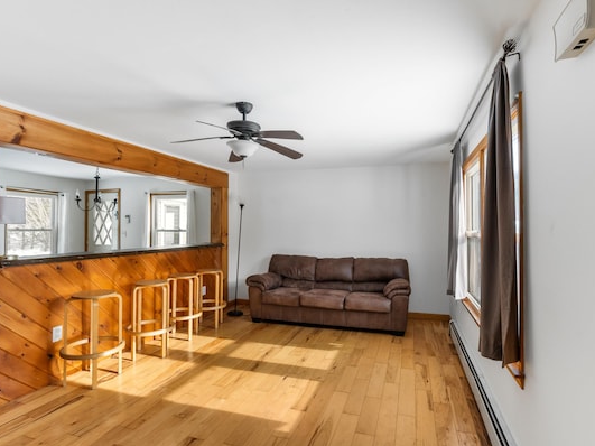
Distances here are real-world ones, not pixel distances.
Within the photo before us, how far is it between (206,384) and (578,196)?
2.98m

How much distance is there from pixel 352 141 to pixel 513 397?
279cm

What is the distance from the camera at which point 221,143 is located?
3.95m

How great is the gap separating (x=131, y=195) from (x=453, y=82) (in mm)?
6258

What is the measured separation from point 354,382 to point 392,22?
275 cm

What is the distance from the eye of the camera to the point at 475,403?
2.58m

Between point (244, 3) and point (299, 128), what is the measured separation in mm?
1836

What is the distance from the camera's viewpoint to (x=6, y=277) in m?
2.81

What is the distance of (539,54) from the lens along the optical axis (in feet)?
4.76

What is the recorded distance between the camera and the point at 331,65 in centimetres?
203

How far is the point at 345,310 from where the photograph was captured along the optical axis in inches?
178

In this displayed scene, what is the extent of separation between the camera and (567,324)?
1.21 meters

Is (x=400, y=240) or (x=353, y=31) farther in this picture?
(x=400, y=240)

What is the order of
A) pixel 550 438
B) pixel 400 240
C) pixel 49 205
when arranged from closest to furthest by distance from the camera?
pixel 550 438, pixel 400 240, pixel 49 205

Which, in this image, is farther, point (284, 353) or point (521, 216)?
point (284, 353)

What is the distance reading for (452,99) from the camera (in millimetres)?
2543

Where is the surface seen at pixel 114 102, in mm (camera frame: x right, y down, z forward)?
(-1387, -919, 2701)

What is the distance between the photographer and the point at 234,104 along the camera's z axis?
2.68m

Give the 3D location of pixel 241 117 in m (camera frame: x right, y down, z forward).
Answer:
(-0.48, -0.92, 3.02)

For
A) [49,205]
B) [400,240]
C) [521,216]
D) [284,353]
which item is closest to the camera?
[521,216]

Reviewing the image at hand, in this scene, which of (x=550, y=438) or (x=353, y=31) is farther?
(x=353, y=31)

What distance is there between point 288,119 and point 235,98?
62 centimetres

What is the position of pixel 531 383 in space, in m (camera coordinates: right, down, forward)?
(1.09, 0.75, 1.56)
